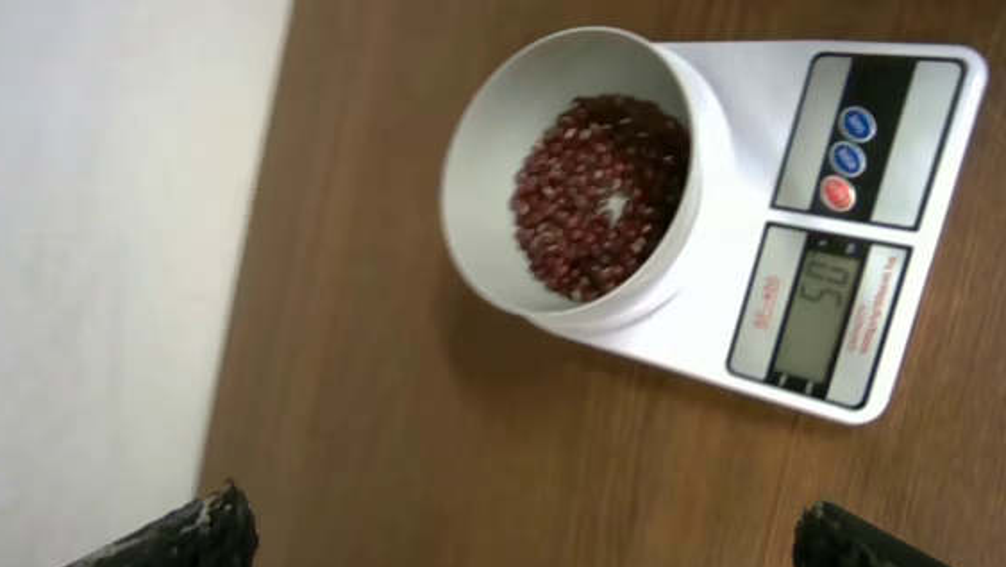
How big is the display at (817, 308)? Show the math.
Physical span ≈ 5.2 cm
Opposite edges: (798, 376), (834, 254)
Span in pixels = √((834 - 798)² + (376 - 254)²) = 127 px
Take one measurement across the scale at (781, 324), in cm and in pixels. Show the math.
Physical span ≈ 15.2 cm
Opposite edges: (713, 382), (816, 42)
Span in pixels = √((816 - 713)² + (382 - 42)²) = 355 px
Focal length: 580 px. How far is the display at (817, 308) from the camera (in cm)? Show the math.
Depth = focal length · physical span / span in pixels = 580 · 5.2 / 127 = 23.7 cm
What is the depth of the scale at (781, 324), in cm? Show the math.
Depth = focal length · physical span / span in pixels = 580 · 15.2 / 355 = 24.8 cm
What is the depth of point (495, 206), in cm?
29.1
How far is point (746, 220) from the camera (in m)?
0.253
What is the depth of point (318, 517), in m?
0.434
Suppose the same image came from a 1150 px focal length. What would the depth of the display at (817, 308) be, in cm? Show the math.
Depth = focal length · physical span / span in pixels = 1150 · 5.2 / 127 = 47.1 cm
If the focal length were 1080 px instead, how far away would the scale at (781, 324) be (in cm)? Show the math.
Depth = focal length · physical span / span in pixels = 1080 · 15.2 / 355 = 46.2 cm
